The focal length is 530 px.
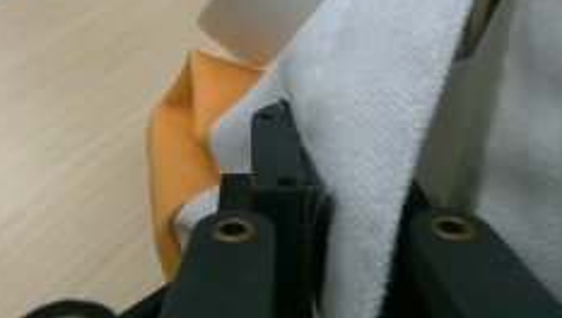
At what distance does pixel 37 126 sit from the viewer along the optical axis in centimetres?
31.3

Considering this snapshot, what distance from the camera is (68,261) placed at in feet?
0.81

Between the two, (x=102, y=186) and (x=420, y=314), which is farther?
(x=102, y=186)

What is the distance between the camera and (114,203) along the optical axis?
0.27m

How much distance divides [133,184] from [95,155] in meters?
0.04

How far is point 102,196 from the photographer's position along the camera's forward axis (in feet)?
0.89

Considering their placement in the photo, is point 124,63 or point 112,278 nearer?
point 112,278

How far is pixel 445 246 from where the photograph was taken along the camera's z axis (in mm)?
70

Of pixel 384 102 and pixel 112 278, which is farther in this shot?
pixel 112 278

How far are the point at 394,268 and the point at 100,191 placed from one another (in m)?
0.23

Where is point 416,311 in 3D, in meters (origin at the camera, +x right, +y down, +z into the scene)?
(0.019, 0.021, 0.075)

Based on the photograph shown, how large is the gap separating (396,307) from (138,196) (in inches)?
8.30

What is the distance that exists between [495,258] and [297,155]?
35 millimetres

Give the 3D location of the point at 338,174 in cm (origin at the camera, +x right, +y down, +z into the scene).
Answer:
(0.9, 0.2, 8.6)

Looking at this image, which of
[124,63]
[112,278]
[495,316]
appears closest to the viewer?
[495,316]

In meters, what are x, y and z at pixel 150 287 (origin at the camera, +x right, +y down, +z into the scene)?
(-0.057, 0.056, 0.235)

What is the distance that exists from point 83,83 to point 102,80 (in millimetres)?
13

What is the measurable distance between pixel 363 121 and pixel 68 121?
0.27 meters

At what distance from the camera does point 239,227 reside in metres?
0.07

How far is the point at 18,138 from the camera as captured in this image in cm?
30.7

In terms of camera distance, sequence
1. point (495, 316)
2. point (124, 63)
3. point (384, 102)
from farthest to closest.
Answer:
point (124, 63), point (384, 102), point (495, 316)

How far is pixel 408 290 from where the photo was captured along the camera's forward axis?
3.01 inches

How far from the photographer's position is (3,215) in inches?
10.60
